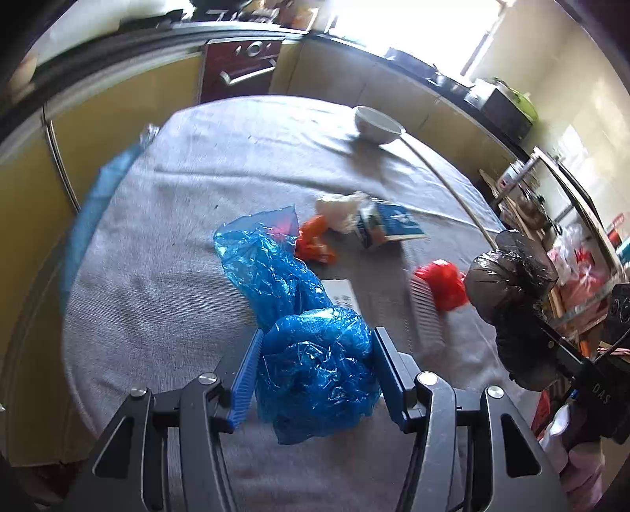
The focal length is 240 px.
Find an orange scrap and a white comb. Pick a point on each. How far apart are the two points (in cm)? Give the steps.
Orange scrap: pixel (315, 240), depth ≈ 23.8 cm
White comb: pixel (427, 319), depth ≈ 25.7 cm
Offset across the image ≈ 15.6 cm
Depth offset = 25.7 - 23.8 = 1.9 cm
Straight-line distance = √(offset across the image² + depth offset²) = √(15.6² + 1.9²) = 15.7 cm
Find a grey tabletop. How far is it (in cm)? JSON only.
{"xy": [157, 284], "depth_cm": 18.4}
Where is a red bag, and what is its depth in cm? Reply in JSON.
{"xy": [442, 284], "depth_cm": 23.6}
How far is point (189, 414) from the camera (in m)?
0.06
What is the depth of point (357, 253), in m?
0.27
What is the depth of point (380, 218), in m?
0.26
